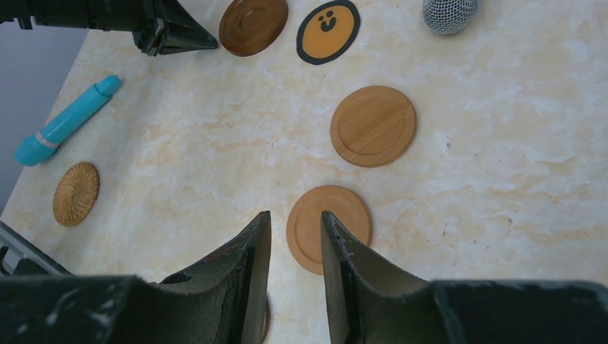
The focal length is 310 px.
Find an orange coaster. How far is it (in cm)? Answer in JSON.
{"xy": [307, 228], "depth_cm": 32.3}
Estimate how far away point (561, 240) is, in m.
0.240
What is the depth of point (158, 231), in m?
0.413
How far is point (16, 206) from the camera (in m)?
0.575
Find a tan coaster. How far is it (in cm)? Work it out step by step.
Location: (373, 125)
Edge pixels: (330, 126), (416, 126)
Size in pixels = 416 - 330 = 86 px
Physical size ≈ 8.9 cm
Distance from the camera = focal length · physical size / size in pixels = 310 · 8.9 / 86 = 32.1 cm
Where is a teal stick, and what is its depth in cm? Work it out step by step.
Location: (64, 122)
Edge pixels: (19, 163), (121, 81)
Size in pixels = √((121 - 19)² + (163 - 81)²) = 131 px
Physical size ≈ 23.5 cm
Distance from the camera = focal length · physical size / size in pixels = 310 · 23.5 / 131 = 55.6 cm
